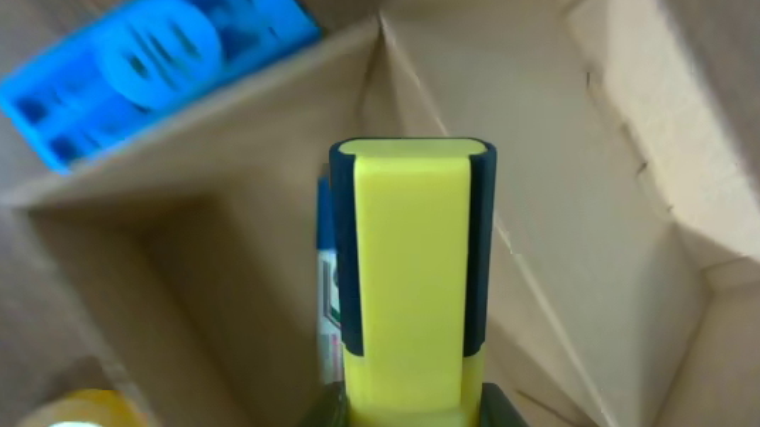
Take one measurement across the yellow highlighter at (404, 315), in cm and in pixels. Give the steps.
Actual span ≈ 2.4 cm
Edges: (342, 315), (485, 315)
Span in pixels = 485 - 342 = 143 px
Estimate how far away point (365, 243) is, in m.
0.07
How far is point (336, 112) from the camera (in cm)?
22.4
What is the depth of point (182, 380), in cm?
18.6
